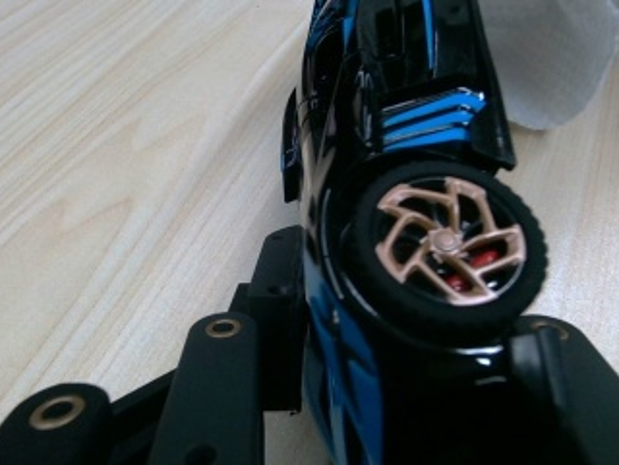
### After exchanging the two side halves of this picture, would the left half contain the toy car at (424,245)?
yes

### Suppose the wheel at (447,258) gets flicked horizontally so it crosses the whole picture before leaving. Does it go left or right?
left

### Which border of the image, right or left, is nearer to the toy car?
right

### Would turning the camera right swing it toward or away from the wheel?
toward

